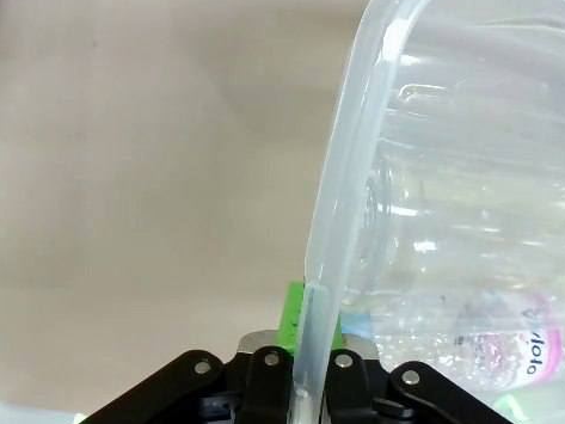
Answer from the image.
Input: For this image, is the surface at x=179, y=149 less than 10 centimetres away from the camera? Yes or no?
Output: No.
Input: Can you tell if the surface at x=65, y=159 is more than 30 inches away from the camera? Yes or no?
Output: No.
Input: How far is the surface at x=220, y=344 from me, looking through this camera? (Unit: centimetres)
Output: ~35.7 centimetres.
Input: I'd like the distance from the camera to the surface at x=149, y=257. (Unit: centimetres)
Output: ~32.2 centimetres.
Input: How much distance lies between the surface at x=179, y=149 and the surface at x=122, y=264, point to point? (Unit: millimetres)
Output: ~102 millimetres.
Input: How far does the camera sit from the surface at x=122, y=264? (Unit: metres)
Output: ~0.320 metres.
